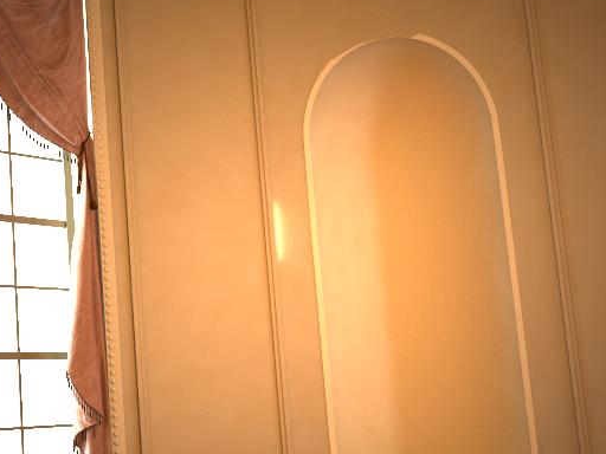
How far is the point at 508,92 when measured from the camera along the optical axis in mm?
5192

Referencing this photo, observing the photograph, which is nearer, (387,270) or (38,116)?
(38,116)

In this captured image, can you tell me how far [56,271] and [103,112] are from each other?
77cm

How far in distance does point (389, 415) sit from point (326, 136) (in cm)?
147

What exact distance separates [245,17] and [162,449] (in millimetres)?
2144

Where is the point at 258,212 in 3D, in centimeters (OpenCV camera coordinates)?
(-21, -7, 503)

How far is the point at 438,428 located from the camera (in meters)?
5.35

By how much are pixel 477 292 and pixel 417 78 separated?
3.80 feet

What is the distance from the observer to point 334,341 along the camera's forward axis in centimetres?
519

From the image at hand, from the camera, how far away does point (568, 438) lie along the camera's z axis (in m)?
4.85

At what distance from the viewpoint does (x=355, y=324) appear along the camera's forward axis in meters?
5.36

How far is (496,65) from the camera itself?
17.1ft

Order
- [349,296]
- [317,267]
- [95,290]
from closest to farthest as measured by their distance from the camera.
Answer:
[95,290], [317,267], [349,296]

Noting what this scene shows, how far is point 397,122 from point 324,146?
1.48 feet

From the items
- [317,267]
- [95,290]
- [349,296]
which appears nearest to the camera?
[95,290]

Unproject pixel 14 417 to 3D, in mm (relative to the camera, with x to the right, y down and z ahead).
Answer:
(-1264, 838, 4538)

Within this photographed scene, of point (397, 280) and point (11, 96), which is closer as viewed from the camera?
point (11, 96)

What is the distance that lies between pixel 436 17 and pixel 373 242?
3.90ft

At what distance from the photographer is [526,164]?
16.8 ft

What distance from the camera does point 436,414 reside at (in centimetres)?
536

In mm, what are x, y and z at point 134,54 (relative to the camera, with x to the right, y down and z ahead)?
(-803, -817, 5016)

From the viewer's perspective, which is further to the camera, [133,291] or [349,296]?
[349,296]

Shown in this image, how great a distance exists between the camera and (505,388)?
514 cm
